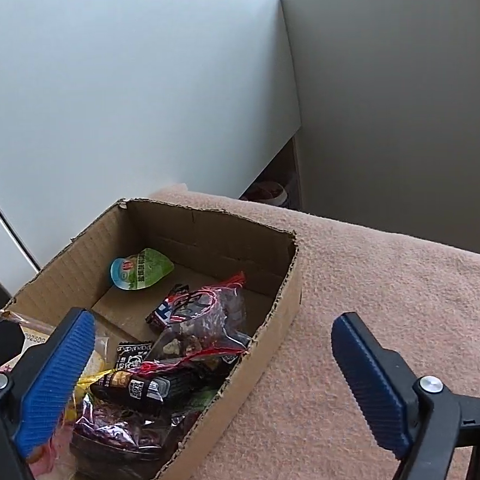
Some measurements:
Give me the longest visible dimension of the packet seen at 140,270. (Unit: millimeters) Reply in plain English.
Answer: Measured end to end, the packet seen at 140,270 is approximately 51 millimeters.
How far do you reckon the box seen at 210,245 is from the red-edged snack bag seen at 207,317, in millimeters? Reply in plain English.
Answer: As the crow flies, the box seen at 210,245 to the red-edged snack bag seen at 207,317 is 93 millimeters.
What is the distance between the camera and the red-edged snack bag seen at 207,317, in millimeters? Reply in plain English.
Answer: The depth of the red-edged snack bag seen at 207,317 is 168 millimeters.
